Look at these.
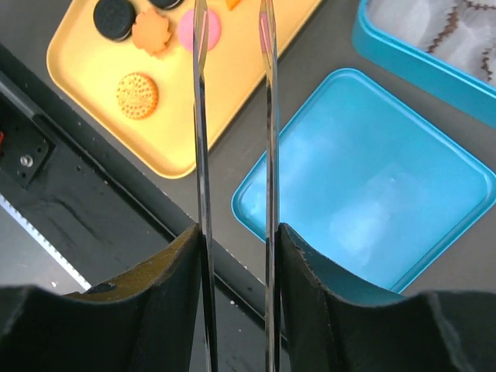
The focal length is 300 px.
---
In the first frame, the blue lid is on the right.
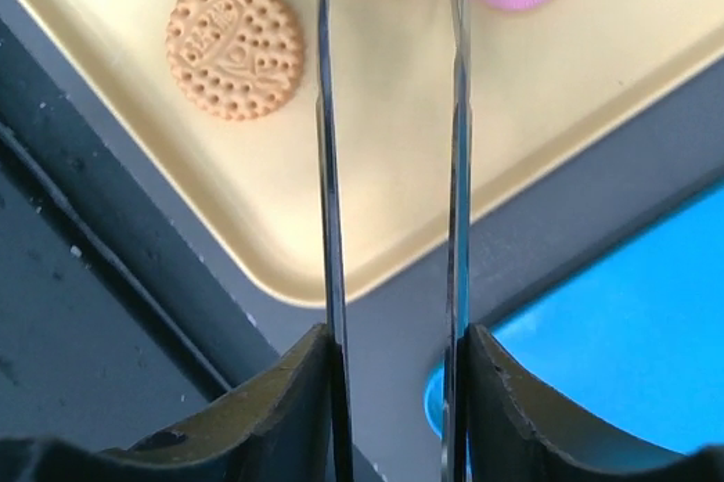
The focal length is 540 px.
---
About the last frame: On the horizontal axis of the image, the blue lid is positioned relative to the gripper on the right.
